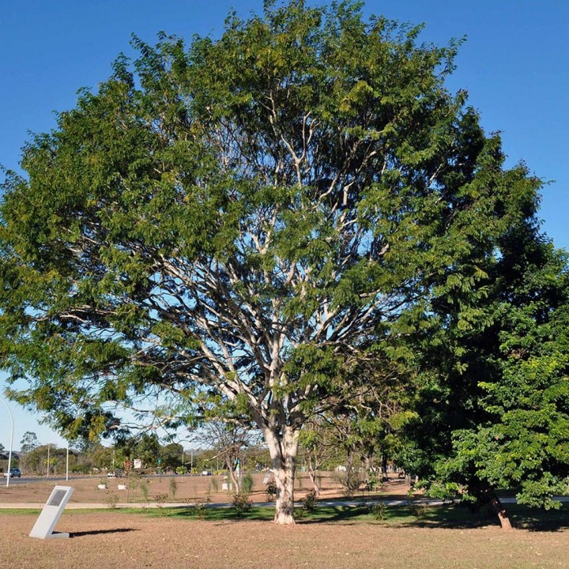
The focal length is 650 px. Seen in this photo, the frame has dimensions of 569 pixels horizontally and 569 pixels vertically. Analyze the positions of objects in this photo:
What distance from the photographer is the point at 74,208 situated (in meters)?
16.6

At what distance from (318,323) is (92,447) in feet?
25.7

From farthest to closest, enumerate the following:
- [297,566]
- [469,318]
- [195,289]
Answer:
[195,289] > [469,318] > [297,566]

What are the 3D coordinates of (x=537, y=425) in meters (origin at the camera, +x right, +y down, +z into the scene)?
(6.27, 3.49, 16.17)

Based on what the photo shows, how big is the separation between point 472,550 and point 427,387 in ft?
18.3

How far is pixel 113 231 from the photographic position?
618 inches

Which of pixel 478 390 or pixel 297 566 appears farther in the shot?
pixel 478 390

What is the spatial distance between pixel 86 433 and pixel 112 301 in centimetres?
407

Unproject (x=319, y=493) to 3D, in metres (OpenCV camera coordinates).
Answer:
(2.27, 13.52, 42.25)

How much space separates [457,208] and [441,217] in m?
1.16

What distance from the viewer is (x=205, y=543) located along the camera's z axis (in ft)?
50.5

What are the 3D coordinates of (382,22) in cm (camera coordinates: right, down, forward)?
(268, -720, 1795)

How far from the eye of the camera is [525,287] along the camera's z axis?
18375 millimetres

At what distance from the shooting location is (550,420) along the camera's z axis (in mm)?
16031

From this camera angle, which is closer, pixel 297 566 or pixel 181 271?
pixel 297 566

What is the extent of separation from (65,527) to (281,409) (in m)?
7.89

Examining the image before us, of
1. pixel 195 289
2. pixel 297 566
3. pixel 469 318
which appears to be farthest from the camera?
pixel 195 289

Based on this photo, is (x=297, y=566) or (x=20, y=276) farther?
(x=20, y=276)

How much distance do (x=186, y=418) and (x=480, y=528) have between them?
380 inches

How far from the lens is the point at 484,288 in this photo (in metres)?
16.5

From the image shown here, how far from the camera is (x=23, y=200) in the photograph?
54.5ft

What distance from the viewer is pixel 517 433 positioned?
16.4 meters

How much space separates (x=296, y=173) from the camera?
19.0 m
